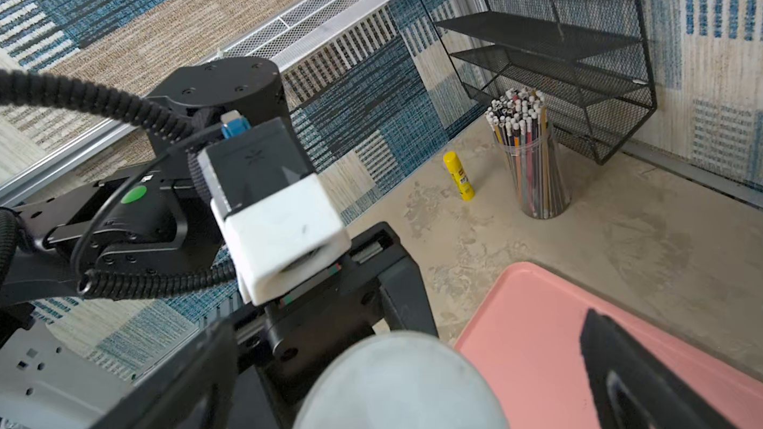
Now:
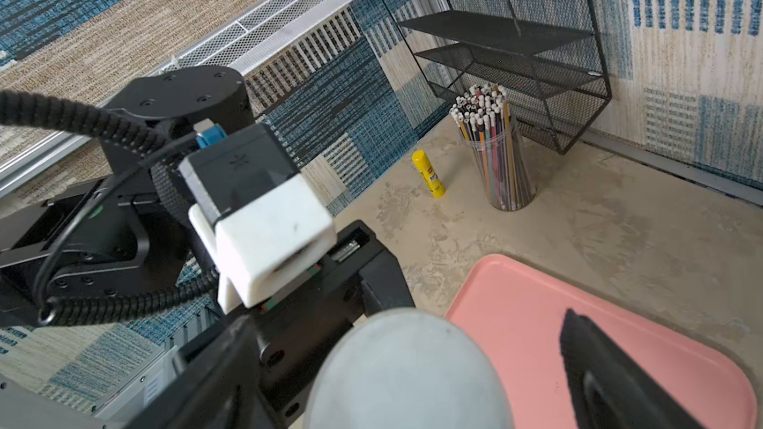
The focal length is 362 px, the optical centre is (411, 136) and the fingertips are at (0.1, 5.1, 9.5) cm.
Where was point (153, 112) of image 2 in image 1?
[193, 100]
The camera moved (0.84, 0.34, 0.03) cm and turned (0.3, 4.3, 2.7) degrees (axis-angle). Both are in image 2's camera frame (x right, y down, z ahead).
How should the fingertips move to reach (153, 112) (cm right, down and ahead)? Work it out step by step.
In image 1: (193, 100)
Lens distortion: small
Without the rotation = (193, 100) rotated by (-0.3, -4.3, -2.7) degrees = (153, 112)
Shift in x = 153 - 153 = 0 px, too small to triangulate
Estimated depth ~ 17.9 cm
Right of the camera = (x - centre x) * depth / focal length = (153 - 411) * 17.9 / 362 = -12.8 cm
Down from the camera = (y - centre y) * depth / focal length = (112 - 136) * 17.9 / 362 = -1.2 cm
Offset = (right, down, depth) - fingertips = (-12.8, -1.2, 17.9) - (0.1, 5.1, 9.5) = (-12.9, -6.3, 8.4) cm
Between the fingers? no
